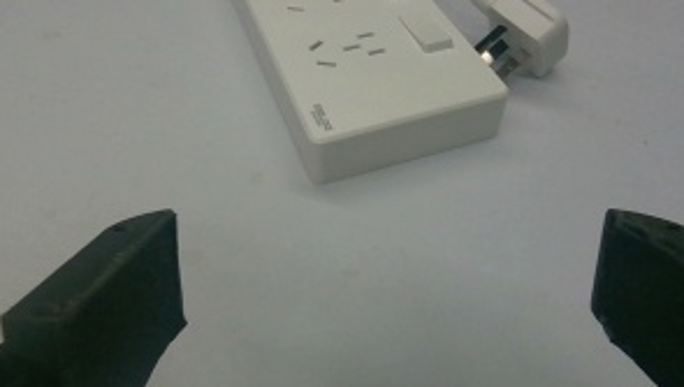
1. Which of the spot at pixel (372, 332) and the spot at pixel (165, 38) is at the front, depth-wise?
The spot at pixel (372, 332) is nearer the lens.
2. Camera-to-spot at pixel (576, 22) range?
Depth: 11.1 inches.
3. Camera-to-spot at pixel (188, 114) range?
Looks like 9.1 inches.
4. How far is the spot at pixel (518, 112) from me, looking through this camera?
9.3 inches or so.
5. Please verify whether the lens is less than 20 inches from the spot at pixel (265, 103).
yes
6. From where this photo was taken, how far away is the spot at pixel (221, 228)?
7.6 inches, roughly.
